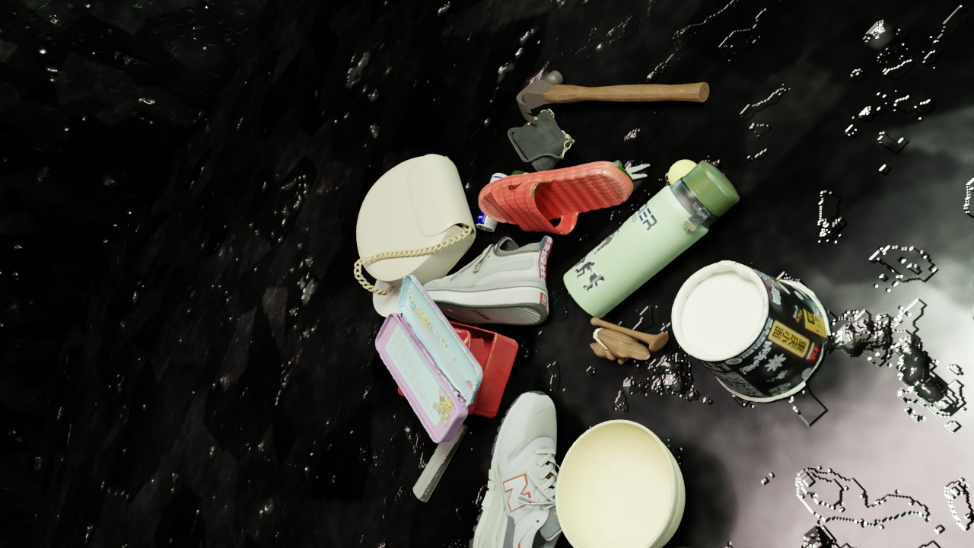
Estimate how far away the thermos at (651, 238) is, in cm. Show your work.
Edge pixels: (577, 304), (724, 174)
Physical span across the line of sight ≈ 24.4 cm
Span in pixels = sqrt((724 - 577)^2 + (304 - 174)^2) = 196 px
Focal length ≈ 700 px
Distance = focal length * physical span / span in pixels = 700 * 24.4 / 196 = 87.1 cm
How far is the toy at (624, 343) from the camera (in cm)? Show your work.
Edge pixels: (590, 322), (669, 339)
Physical span across the line of sight ≈ 10.0 cm
Span in pixels = sqrt((669 - 590)^2 + (339 - 322)^2) = 81 px
Distance = focal length * physical span / span in pixels = 700 * 10.0 / 81 = 86.4 cm
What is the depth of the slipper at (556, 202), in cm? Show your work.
Edge pixels: (480, 210), (633, 185)
Physical span across the line of sight ≈ 22.3 cm
Span in pixels = sqrt((633 - 480)^2 + (210 - 185)^2) = 155 px
Distance = focal length * physical span / span in pixels = 700 * 22.3 / 155 = 100.7 cm
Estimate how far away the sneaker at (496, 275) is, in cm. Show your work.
Edge pixels: (423, 285), (546, 285)
Physical span across the line of sight ≈ 18.8 cm
Span in pixels = 546 - 423 = 123 px
Distance = focal length * physical span / span in pixels = 700 * 18.8 / 123 = 107.0 cm
